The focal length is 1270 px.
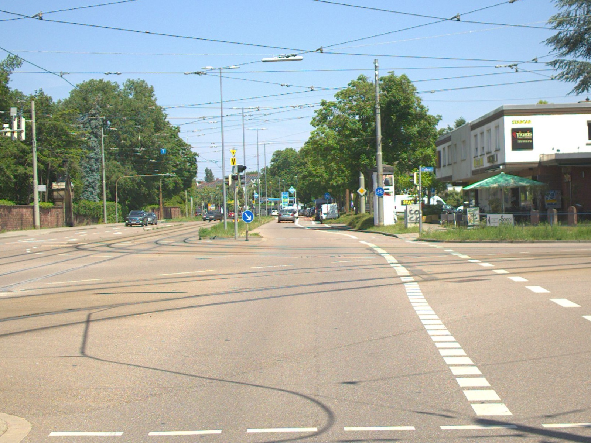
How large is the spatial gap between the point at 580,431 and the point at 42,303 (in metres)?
13.6

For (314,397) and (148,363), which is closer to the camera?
(314,397)

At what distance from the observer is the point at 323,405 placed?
9668 millimetres

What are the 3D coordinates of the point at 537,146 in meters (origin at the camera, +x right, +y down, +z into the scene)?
(13.91, -4.31, 72.80)

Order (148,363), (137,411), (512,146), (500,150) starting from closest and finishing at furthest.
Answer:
(137,411), (148,363), (512,146), (500,150)

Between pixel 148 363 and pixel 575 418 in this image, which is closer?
pixel 575 418

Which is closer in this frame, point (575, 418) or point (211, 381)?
point (575, 418)

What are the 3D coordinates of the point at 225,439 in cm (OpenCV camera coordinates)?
(-46, 142, 831)

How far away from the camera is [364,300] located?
20.0 metres

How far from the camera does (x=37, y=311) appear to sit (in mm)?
19102

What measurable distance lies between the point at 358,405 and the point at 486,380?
1668 millimetres

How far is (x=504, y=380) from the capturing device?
10755 mm

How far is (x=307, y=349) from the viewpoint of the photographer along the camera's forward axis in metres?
13.3

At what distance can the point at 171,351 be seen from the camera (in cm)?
1330

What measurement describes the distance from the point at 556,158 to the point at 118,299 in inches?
2144

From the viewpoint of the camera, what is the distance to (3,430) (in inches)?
343

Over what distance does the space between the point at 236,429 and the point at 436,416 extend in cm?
150

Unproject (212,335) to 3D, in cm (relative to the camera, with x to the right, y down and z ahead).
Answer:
(-99, 134, 1497)

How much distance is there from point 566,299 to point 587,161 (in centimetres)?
5090

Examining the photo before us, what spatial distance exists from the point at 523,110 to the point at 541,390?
64.0 meters

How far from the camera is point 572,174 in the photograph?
239ft

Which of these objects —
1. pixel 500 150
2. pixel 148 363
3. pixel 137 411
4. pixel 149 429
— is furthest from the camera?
pixel 500 150

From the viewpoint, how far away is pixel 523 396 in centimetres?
985
